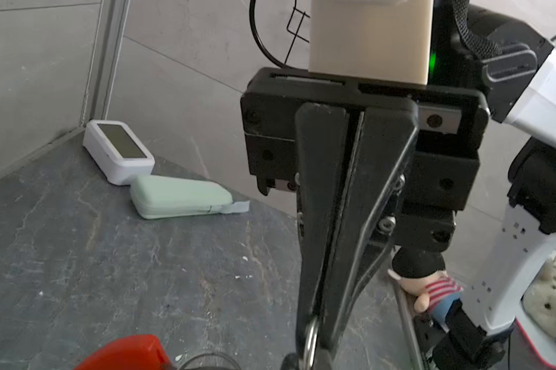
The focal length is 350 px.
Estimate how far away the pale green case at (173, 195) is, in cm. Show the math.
Physical size: about 17.2 cm
Edge pixels: (131, 198), (230, 193)
Apparent size = sqrt((230 - 131)^2 + (198 - 193)^2) = 99 px
Distance from the camera = focal length * physical size / apparent size = 350 * 17.2 / 99 = 60.8 cm
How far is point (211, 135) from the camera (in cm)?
78.4
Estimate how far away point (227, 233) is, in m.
0.65
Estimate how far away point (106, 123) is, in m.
0.67
